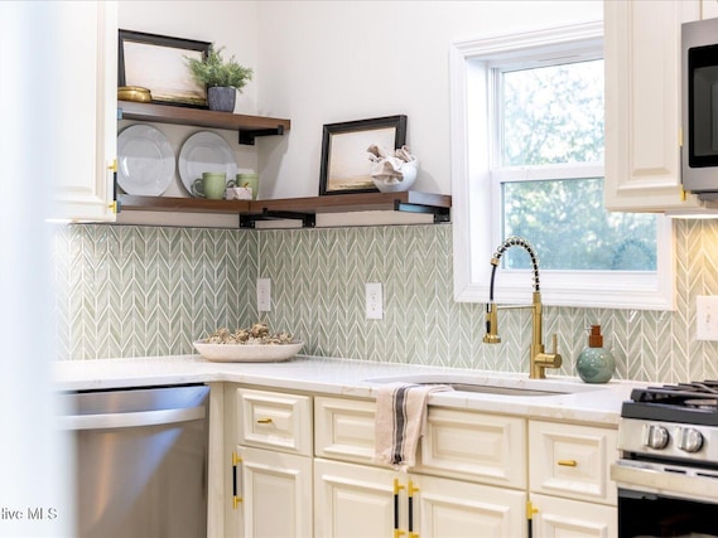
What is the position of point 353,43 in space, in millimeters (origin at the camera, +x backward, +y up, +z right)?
(-3814, 841, -19)

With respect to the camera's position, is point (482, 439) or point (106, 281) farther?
point (106, 281)

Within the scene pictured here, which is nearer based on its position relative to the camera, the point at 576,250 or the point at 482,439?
the point at 482,439

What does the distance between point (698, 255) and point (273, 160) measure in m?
1.82

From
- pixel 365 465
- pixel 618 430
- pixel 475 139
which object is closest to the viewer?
pixel 618 430

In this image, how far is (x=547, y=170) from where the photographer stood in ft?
11.0

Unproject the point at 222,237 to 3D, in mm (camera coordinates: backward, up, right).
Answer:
(-4065, 125, -542)

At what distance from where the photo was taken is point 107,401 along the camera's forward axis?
3082mm

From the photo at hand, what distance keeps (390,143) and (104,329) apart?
4.07ft

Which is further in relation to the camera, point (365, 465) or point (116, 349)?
point (116, 349)

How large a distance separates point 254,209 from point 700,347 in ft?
5.71

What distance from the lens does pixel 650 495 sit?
2.24 metres

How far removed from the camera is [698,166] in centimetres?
245

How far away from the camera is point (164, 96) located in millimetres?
3797

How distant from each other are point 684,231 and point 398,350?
1132mm

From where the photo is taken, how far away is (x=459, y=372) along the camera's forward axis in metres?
3.38

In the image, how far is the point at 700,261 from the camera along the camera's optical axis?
2897 millimetres

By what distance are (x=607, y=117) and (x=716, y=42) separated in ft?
1.16

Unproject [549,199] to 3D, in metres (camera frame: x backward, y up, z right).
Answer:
(-3.36, 0.23, 0.62)

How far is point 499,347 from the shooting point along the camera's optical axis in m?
3.35

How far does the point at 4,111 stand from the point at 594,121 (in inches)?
120

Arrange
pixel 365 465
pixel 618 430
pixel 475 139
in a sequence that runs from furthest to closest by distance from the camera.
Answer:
pixel 475 139 → pixel 365 465 → pixel 618 430

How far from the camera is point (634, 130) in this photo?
263 cm
